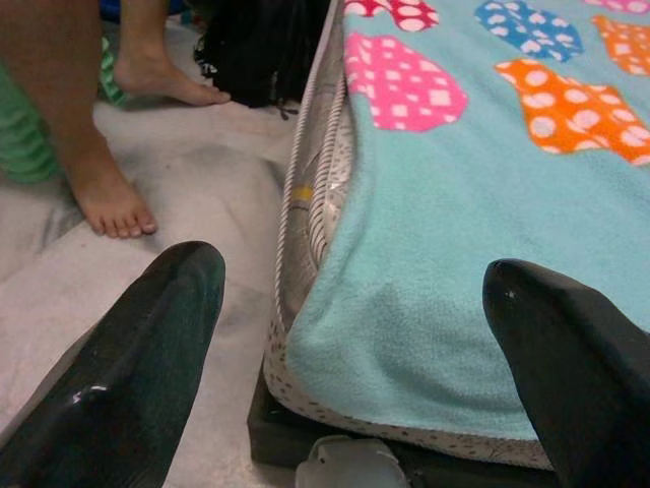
**depth of the spot at column 569, row 327
Give it in centimetres. A rough figure will do. Digits only.**
7

**Given the spot at column 207, row 278 and the spot at column 524, row 97, return the one closer to the camera.**
spot at column 207, row 278

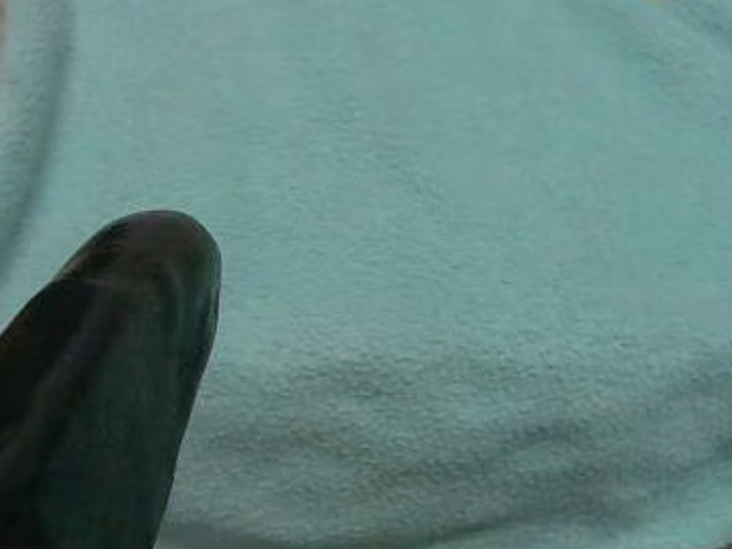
**depth of the spot at column 126, row 402
Give it in centimetres. A rough figure will do. Digits only.**
8

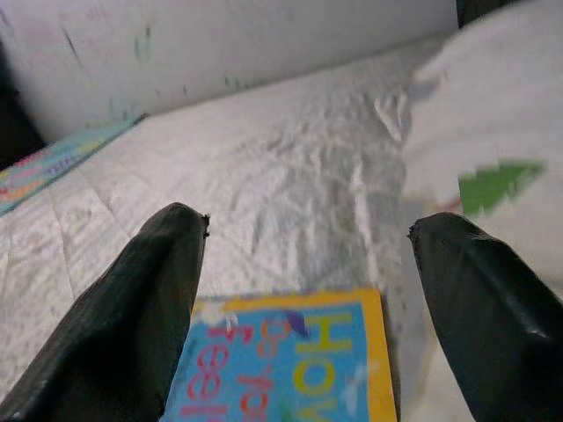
**depth of the spot at column 246, row 328
Give it in centimetres. A rough figure will do. Digits only.**
32

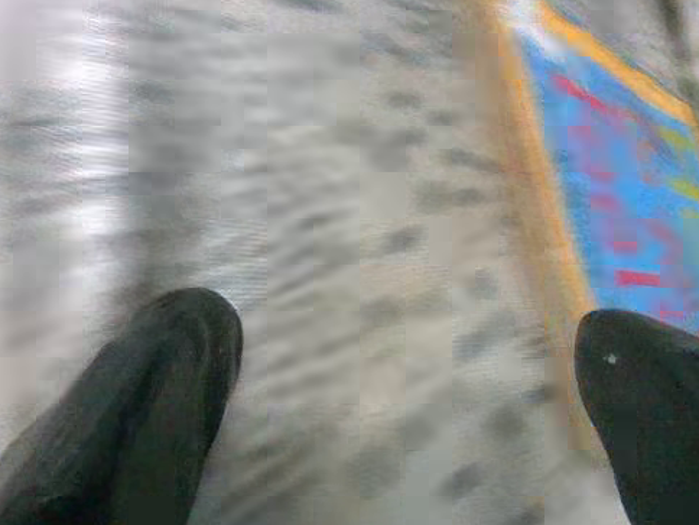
**depth of the spot at column 692, row 164
Give it in centimetres. A rough figure will do. Digits only.**
26

